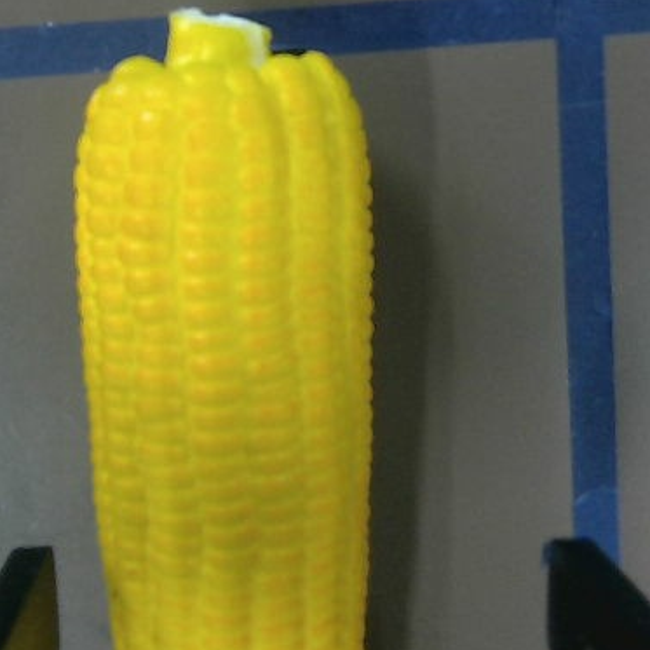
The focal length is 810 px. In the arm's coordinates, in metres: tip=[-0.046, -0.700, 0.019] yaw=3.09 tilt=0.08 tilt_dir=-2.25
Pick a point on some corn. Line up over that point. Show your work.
Corn: pixel (223, 237)
Spot straight below the gripper: (297, 562)
Offset right in the image ~ -0.014 m
Offset up in the image ~ 0.064 m
Image right, in the arm's axes = (cos(yaw), sin(yaw)) = (cos(3.09), sin(3.09)) = (-0.999, 0.052)
Image up, in the arm's axes = (-sin(yaw), cos(yaw)) = (-0.052, -0.999)
Move = offset right * image right + offset up * image up = -0.014 * (-0.999, 0.052) + 0.064 * (-0.052, -0.999) = (0.011, -0.065) m
New position = tip + move = (-0.046, -0.700) + (0.011, -0.065) = (-0.035, -0.765) m
Distance to move = sqrt(0.011**2 + (-0.065)**2) = 0.066 m
Lined up before the move (within 0.02 m)? 0.066 >= 0.02, so no
